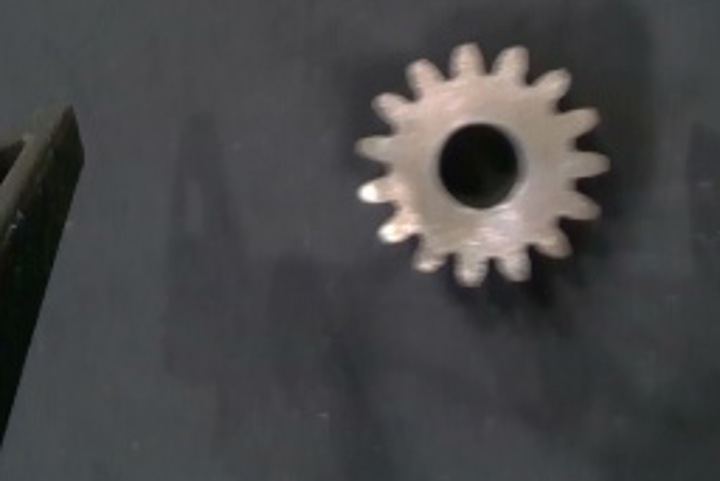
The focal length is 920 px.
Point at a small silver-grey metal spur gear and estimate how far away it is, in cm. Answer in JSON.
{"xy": [482, 158], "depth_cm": 17.0}
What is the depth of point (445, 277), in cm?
18.6
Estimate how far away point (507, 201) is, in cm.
15.9
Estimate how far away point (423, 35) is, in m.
0.180
